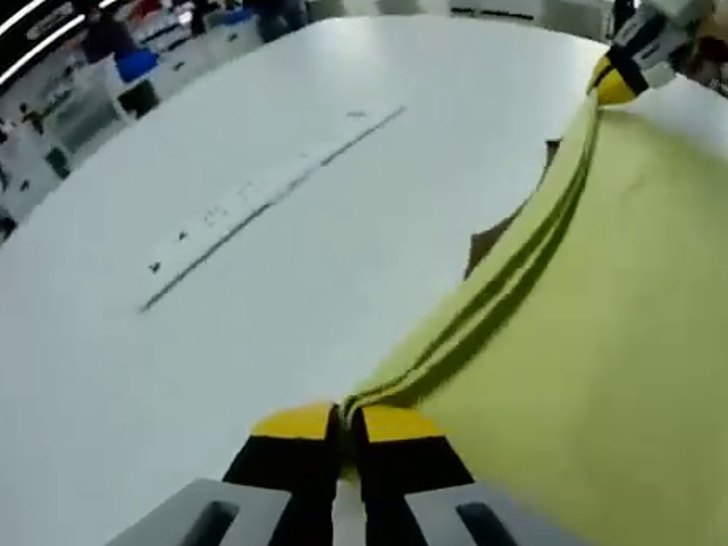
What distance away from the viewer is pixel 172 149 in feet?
1.211

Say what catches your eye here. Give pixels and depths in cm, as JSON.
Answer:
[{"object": "flat ruler-like strip", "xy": [268, 197], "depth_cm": 24.4}, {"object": "yellow garment", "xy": [617, 316], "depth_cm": 12.3}, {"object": "white table", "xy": [141, 364], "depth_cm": 16.9}]

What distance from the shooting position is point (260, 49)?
673 millimetres

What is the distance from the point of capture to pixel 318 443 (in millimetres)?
85

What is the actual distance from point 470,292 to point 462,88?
0.879ft

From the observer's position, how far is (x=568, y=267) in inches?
5.80

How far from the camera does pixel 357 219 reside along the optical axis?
20.9cm

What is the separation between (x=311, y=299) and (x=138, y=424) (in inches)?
4.95

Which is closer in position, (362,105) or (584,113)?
(584,113)

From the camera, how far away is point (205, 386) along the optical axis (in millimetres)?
155

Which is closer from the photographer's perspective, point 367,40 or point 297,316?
point 297,316

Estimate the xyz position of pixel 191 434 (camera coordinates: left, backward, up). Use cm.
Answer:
(8.5, -13.8, -8.2)

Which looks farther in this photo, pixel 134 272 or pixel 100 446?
pixel 134 272

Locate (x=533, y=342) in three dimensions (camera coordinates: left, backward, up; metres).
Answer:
(-0.073, -0.130, -0.030)

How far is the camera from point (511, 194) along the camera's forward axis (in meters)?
0.196

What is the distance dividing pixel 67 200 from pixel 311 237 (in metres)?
0.523

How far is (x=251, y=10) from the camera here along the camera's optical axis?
1663mm

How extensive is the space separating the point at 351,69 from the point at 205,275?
1.169 feet
